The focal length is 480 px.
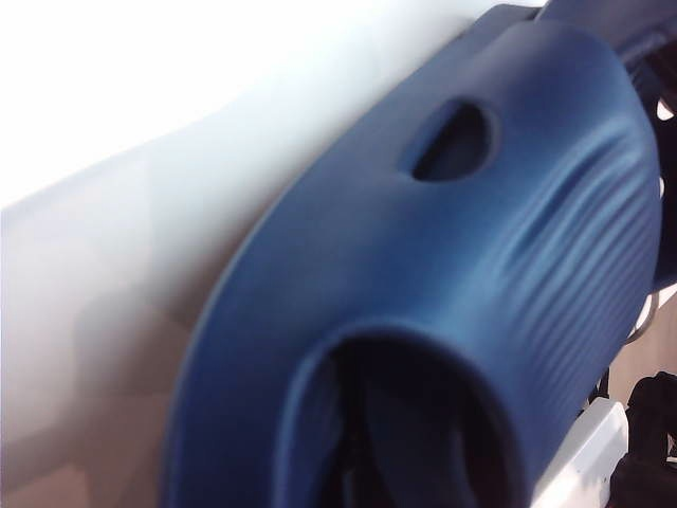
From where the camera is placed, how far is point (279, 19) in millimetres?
151

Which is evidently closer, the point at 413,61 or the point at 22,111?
the point at 22,111

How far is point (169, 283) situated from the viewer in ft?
0.440

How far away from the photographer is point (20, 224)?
108mm

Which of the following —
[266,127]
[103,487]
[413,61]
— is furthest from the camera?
[413,61]

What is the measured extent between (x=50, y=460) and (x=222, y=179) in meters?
0.085

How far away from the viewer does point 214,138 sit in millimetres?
139

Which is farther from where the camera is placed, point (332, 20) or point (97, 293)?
point (332, 20)

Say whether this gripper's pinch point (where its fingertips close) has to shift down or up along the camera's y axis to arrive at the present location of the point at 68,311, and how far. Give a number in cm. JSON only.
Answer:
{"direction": "up", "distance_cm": 2.4}

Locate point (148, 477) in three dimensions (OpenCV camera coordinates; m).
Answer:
(-0.056, 0.062, 0.136)

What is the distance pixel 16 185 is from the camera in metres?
0.106

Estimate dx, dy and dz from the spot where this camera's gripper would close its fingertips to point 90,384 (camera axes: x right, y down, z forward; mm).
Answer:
(-56, -5, 27)

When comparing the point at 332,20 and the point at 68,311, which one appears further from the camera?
the point at 332,20

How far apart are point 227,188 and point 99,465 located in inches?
3.23

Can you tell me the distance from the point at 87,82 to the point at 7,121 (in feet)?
0.065

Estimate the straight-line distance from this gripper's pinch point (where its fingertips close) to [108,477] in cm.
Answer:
6.7

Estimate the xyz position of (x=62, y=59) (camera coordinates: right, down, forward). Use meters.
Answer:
(-0.065, -0.045, 0.110)

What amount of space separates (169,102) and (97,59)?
0.019m

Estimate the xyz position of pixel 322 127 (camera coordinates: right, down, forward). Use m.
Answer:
(-0.009, -0.045, 0.168)

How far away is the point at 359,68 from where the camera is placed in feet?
0.582

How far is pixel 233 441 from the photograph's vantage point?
0.301ft

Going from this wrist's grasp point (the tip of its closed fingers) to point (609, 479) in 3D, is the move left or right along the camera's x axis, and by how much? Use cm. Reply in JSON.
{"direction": "right", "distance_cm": 27.1}

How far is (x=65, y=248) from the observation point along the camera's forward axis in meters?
0.115

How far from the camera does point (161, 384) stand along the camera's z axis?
0.136 meters

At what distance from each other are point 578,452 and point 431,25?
384 mm

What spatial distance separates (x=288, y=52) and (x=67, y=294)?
0.317 feet

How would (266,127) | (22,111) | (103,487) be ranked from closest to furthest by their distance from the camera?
(22,111), (103,487), (266,127)
